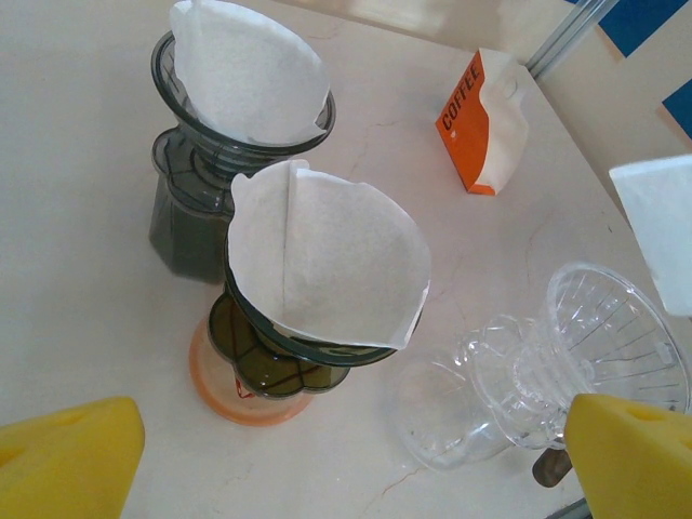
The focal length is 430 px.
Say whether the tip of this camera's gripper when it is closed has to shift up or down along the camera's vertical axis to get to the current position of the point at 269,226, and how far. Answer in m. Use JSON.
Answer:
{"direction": "up", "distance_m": 0.052}

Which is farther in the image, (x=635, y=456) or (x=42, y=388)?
(x=42, y=388)

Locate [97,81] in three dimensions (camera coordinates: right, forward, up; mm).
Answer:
(-242, 410, 173)

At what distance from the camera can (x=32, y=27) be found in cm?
41.1

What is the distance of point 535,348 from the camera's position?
0.830ft

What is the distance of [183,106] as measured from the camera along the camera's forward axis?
21.2 cm

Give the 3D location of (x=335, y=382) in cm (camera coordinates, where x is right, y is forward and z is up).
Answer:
(-0.6, 25.7, -7.5)

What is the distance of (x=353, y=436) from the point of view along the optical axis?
340mm

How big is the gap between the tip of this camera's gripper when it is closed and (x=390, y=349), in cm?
9.9

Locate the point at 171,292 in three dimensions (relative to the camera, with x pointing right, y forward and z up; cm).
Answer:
(-13.9, 33.8, -2.7)

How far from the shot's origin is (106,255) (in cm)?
33.1

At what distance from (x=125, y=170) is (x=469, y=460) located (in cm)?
39.8

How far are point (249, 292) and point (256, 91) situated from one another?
121 millimetres

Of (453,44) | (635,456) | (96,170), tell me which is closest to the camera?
(635,456)

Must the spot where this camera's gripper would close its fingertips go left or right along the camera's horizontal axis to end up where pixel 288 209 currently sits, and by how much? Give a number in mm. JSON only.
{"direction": "left", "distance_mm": 32}

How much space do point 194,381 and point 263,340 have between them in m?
0.099

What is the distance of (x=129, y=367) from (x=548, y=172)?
658 mm

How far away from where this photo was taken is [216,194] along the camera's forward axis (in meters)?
0.282

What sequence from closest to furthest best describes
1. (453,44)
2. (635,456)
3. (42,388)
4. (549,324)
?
(635,456), (549,324), (42,388), (453,44)

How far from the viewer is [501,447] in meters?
0.391

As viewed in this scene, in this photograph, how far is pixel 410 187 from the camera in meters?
0.526

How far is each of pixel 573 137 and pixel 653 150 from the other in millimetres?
154

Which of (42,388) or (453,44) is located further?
(453,44)

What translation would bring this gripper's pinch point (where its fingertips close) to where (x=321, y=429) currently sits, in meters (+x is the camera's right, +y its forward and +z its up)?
(-0.021, 0.239, -0.099)

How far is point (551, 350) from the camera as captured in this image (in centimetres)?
23.9

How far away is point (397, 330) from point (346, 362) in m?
0.030

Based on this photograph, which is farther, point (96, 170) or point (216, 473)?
point (96, 170)
